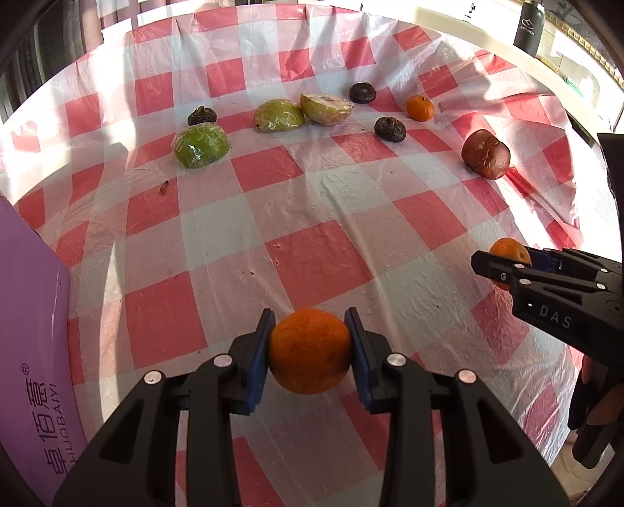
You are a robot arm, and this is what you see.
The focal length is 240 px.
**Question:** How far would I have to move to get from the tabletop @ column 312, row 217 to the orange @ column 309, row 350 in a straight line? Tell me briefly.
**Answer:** Around 11.2 cm.

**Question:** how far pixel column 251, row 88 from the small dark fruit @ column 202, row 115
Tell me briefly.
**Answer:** Roughly 10.4 cm in a straight line.

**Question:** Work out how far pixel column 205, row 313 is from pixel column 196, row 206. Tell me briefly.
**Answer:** Somewhere around 9.4 cm.

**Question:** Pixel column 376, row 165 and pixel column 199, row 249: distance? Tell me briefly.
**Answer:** Roughly 18.1 cm.

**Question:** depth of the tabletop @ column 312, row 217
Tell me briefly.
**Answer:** It's 17.9 cm away.

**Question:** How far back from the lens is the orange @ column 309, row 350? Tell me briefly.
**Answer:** It's roughly 8.7 cm from the lens.

